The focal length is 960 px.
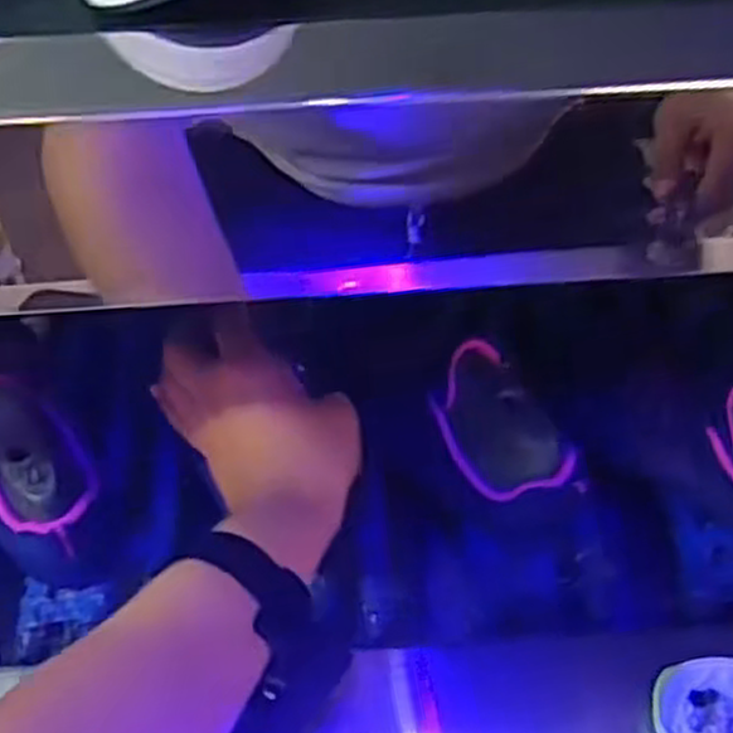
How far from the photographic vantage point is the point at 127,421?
0.704 m

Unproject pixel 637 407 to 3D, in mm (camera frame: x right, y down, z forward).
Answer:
(181, 29, 620)

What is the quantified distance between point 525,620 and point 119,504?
28.9cm

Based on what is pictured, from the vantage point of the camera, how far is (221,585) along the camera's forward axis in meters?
0.402

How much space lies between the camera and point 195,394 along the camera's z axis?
510 mm

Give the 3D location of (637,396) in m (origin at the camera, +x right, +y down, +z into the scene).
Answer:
(0.181, 0.022, 0.620)

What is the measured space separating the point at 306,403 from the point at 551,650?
0.241 meters

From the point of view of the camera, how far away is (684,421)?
22.95 inches

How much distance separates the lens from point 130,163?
1.762 feet

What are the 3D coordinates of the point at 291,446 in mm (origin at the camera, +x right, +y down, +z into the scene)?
(-36, 42, 479)

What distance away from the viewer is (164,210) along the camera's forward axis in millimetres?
544

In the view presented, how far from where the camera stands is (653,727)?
1.623 ft

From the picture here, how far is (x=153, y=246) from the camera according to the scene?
1.783ft

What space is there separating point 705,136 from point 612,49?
26.2cm

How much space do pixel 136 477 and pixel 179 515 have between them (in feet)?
0.155

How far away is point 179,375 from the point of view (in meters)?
0.529

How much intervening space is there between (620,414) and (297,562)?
28.2 centimetres
